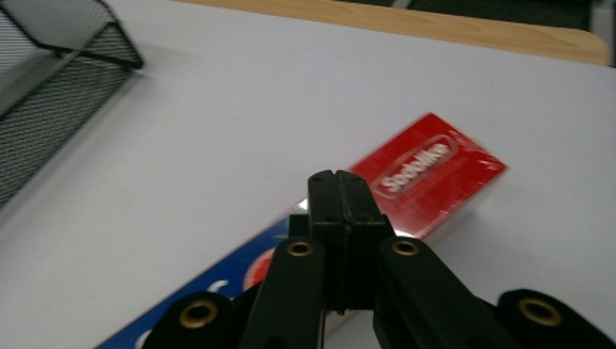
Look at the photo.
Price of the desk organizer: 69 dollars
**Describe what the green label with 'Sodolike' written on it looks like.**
The part with that lettering is red, not green.

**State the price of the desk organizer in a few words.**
69 dollars

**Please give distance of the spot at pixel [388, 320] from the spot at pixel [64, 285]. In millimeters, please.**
238

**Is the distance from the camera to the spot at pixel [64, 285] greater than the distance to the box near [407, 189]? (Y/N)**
Y

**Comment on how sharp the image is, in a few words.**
Somewhat blurry and grainy

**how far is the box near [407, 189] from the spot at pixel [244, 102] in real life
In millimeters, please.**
179

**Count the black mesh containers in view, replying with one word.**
One

